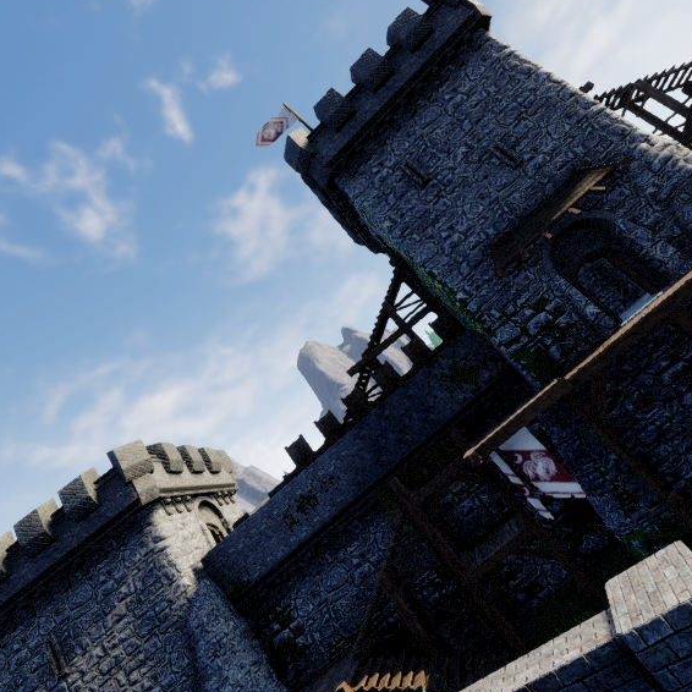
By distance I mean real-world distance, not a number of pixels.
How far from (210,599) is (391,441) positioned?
429 inches

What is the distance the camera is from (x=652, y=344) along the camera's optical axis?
1379 cm

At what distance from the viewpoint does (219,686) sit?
1649 cm

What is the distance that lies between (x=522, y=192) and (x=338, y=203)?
991cm

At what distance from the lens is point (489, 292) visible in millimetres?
16387

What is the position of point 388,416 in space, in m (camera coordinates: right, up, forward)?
(2.04, -3.34, 18.80)

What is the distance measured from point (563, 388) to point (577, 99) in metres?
12.7

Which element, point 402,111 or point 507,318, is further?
point 402,111

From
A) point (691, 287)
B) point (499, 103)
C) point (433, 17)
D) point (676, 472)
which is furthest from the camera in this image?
point (433, 17)

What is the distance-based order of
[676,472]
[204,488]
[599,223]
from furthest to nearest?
[204,488] > [599,223] > [676,472]

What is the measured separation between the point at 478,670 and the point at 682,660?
38.8ft

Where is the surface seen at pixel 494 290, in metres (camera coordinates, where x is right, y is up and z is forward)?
(6.25, 2.35, 16.32)

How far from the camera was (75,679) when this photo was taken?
1782cm

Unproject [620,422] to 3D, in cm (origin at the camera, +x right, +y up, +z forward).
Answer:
(960, -265, 1367)

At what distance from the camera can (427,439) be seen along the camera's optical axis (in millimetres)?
18108

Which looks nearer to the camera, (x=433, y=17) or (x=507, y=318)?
(x=507, y=318)

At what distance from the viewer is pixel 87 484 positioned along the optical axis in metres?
19.5

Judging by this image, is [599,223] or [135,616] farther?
[135,616]

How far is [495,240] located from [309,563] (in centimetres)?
1716

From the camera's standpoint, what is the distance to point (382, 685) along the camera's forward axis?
508 inches

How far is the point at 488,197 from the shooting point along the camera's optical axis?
1690cm

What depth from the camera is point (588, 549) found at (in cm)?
1608

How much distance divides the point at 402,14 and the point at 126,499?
27.1 meters
